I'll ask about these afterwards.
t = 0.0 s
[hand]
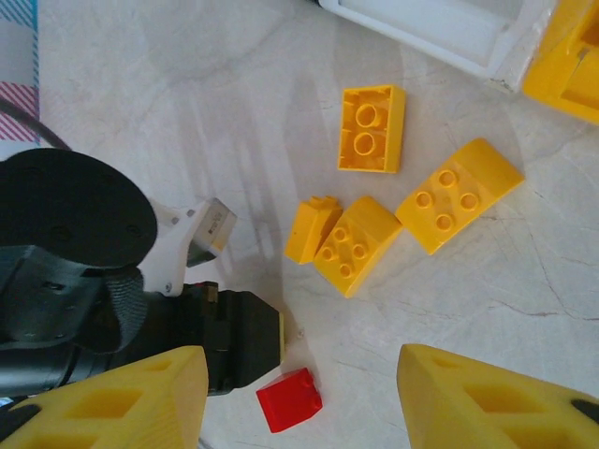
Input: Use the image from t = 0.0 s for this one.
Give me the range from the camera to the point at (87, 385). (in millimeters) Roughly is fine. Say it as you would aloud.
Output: seventy millimetres
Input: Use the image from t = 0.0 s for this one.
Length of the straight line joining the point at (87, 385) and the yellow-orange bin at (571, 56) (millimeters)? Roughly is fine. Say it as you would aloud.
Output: one hundred eighty millimetres
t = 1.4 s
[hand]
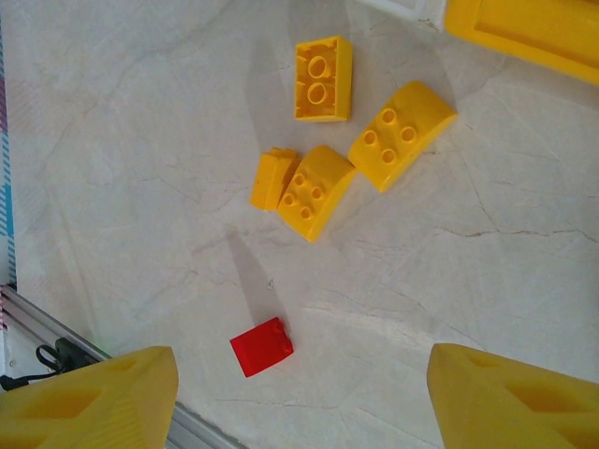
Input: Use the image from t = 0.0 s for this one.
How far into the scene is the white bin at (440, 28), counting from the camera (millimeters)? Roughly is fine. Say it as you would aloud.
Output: one hundred sixty-seven millimetres
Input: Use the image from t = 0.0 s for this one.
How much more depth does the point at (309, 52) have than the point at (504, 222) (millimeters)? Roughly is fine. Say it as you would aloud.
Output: sixty-three millimetres
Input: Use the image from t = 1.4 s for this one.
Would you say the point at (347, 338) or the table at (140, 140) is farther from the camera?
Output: the table at (140, 140)
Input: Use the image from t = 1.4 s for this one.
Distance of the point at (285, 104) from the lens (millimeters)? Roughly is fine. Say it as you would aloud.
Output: two hundred seventy-two millimetres
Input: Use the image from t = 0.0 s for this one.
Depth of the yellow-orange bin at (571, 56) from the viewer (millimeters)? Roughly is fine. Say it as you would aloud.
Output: one hundred thirty-three millimetres
